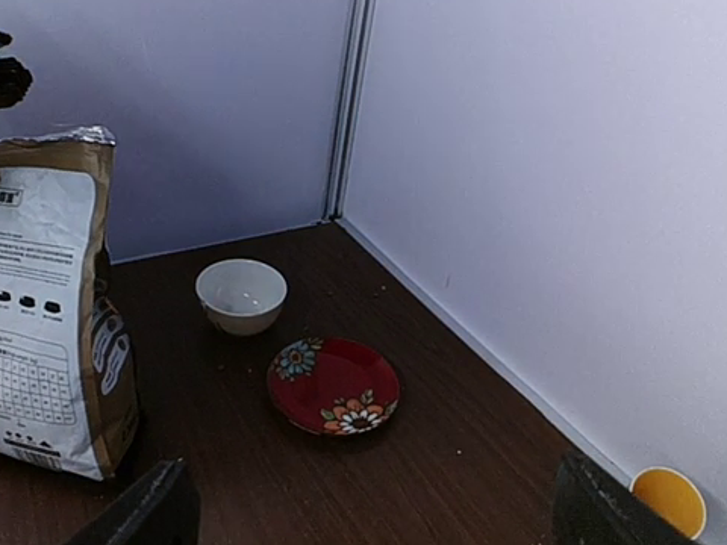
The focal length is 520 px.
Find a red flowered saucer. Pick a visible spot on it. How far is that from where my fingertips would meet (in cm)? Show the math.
Where the fingertips would meet: at (375, 492), depth ~ 9.2 cm
Red flowered saucer: at (333, 386), depth ~ 58.9 cm
Ahead = object depth - fingertip depth = 58.9 - 9.2 = 49.7 cm
Right of the fingertips ~ -4.1 cm
Down from the fingertips ~ 14.6 cm
Distance = sqrt(ahead**2 + right**2 + down**2) = sqrt(49.7**2 + (-4.1)**2 + 14.6**2) = 52.0 cm
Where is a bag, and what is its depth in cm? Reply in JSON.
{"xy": [14, 342], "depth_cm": 35.1}
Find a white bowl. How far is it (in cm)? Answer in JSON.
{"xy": [243, 292], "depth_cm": 67.6}
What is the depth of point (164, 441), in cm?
48.3
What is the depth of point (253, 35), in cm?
75.1
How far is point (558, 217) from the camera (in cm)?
58.9
